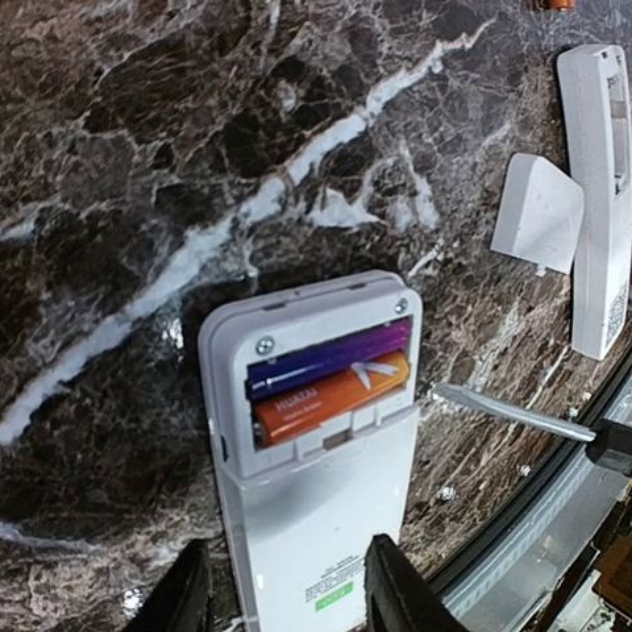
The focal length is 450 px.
In Hebrew reading order, which of the long narrow white plastic remote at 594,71 or the orange cylindrical battery at 286,415 would be read first? Return JSON.
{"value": "the long narrow white plastic remote"}

Moving leftward in the image from the long narrow white plastic remote, is the gripper heading away from or toward the orange cylindrical battery at 286,415? Return JSON.
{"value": "toward"}

Reading the photo row by row from the bottom, which of the long narrow white plastic remote or the orange cylindrical battery at 286,415 would you reach first? Return JSON.
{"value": "the orange cylindrical battery"}

